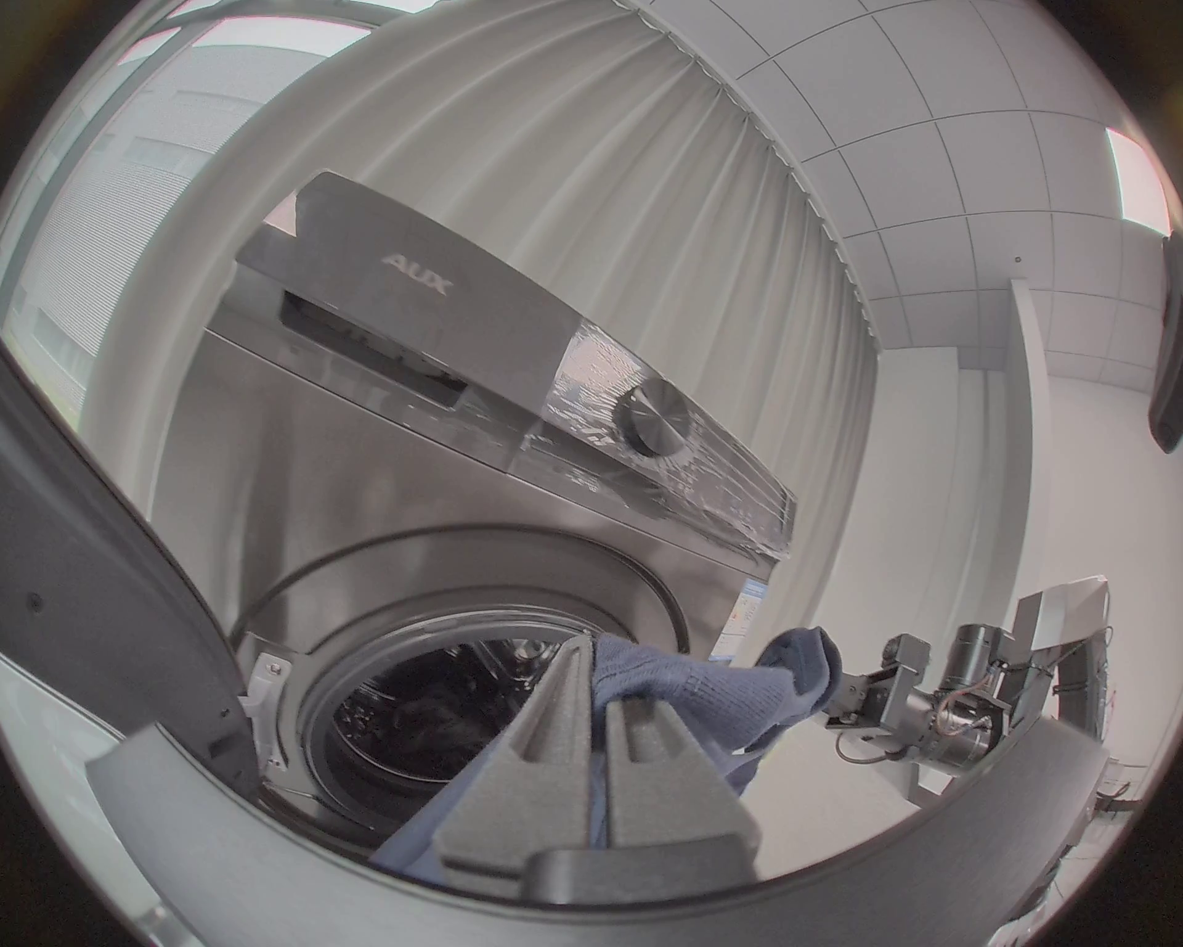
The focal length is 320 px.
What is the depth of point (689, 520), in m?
0.269
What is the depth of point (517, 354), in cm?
18.2
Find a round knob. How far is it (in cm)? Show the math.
Location: (655, 412)
Opposite edges: (650, 379), (660, 456)
Size in the image = √((660 − 650)² + (456 − 379)²) = 78 px
Real size ≈ 5.7 cm
Depth = focal length × real size / size in the image = 320 × 5.7 / 78 = 23.4 cm
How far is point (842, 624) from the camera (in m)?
1.711
